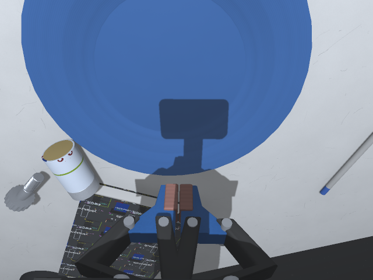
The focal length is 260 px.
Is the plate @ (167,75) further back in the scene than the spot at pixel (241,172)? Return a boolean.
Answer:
false
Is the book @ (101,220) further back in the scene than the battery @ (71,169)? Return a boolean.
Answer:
true
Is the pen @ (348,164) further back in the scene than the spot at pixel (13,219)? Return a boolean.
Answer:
false
